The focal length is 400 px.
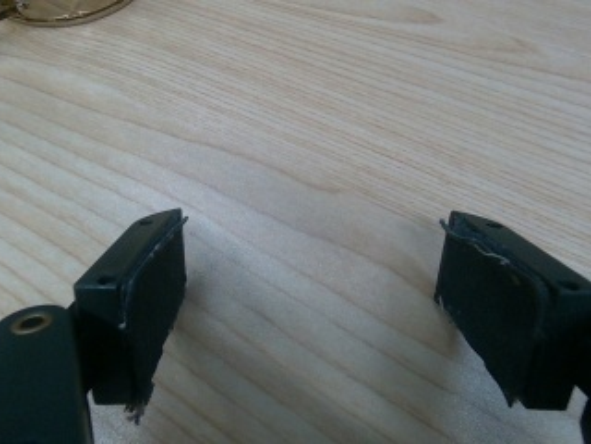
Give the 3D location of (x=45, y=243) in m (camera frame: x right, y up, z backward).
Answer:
(-0.070, -0.006, -0.108)

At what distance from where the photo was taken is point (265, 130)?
5.17 inches

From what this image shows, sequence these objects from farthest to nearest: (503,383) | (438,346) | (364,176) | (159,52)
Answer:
1. (159,52)
2. (364,176)
3. (438,346)
4. (503,383)

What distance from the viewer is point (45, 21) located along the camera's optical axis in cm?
15.0

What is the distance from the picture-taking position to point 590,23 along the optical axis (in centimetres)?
16.6

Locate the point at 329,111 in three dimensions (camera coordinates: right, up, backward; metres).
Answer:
(0.011, 0.037, -0.137)

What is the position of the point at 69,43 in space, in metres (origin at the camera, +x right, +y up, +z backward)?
(-0.087, 0.069, -0.149)

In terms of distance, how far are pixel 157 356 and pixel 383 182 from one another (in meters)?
0.081

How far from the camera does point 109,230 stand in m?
0.111

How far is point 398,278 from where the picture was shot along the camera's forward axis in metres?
0.109

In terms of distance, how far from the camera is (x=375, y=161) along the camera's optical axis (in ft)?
0.418

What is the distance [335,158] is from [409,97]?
39mm

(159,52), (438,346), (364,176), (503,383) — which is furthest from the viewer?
(159,52)

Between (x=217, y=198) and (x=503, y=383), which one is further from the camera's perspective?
(x=217, y=198)

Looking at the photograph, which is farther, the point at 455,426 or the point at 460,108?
the point at 460,108

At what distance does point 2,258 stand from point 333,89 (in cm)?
11.5

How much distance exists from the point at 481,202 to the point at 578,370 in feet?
0.209

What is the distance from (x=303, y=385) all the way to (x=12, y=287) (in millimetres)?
80

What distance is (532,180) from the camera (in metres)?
0.127

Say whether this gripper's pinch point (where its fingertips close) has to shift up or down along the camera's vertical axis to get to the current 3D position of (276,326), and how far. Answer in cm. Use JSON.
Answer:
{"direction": "down", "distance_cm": 2.0}

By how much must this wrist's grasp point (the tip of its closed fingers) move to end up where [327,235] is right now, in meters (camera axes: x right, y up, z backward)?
(0.007, 0.003, -0.001)

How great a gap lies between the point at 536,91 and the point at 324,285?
0.353 feet

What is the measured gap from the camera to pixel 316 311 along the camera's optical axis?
0.338 feet

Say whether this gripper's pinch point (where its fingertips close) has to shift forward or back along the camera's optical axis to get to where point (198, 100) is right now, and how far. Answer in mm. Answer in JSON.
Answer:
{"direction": "forward", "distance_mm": 24}

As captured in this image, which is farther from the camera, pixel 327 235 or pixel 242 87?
pixel 242 87

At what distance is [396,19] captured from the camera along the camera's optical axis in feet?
0.535

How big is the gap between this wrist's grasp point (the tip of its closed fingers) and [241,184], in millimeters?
27
